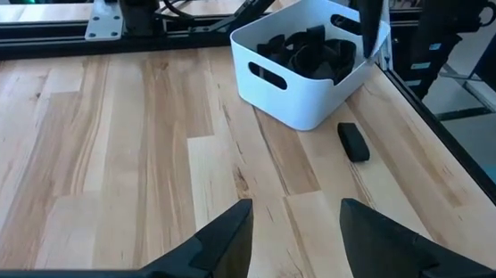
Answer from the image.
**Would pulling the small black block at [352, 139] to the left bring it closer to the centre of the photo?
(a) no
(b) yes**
b

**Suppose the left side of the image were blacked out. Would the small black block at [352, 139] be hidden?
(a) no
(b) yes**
a

